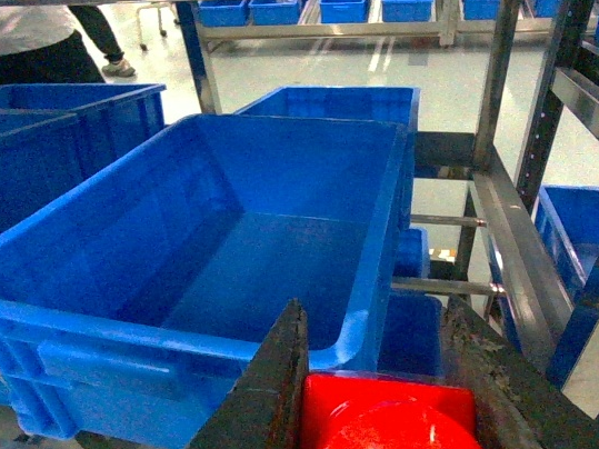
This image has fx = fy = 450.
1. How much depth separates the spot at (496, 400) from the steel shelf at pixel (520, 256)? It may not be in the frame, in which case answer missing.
21.4 inches.
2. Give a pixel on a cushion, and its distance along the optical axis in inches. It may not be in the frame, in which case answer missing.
missing
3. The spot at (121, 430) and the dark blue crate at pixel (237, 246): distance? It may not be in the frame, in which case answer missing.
12.7 inches.
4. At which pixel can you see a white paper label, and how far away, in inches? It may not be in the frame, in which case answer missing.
missing
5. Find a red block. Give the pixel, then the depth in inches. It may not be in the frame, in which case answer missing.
(387, 447), 2.5 inches
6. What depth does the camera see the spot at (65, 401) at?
14.4 inches.
